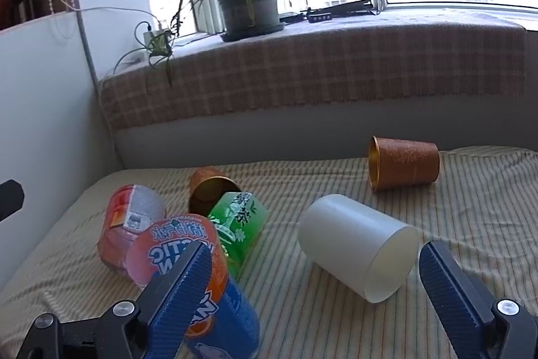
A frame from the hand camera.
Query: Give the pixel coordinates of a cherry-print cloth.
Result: no cherry-print cloth visible
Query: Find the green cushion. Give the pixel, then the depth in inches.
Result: no green cushion in this image
Query: Locate the white cup with one point.
Result: (359, 254)
Query: Where in the image can you see an orange cup?
Result: (404, 163)
Query: Point to a striped tablecloth.
Result: (472, 229)
